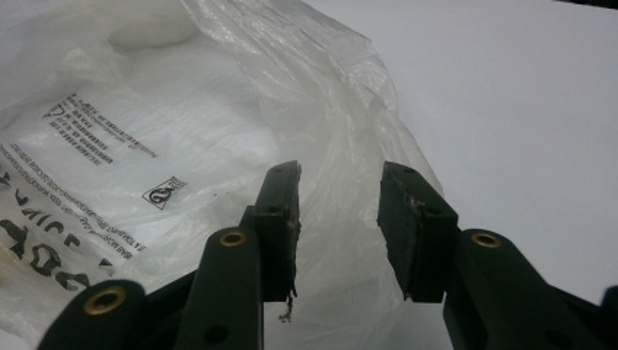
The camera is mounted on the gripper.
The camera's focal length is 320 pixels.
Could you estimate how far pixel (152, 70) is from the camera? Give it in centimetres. 25.4cm.
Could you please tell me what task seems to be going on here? Possibly reaching for a bag
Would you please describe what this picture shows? Two dark gripper jaws are held open in front of a crumpled, translucent plastic bag with dark printing, which lies on a plain white surface.
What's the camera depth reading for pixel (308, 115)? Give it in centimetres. 20.7cm.
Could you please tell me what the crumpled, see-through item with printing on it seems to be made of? It seems to be made of thin, translucent plastic.
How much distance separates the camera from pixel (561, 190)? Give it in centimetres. 18.9cm.
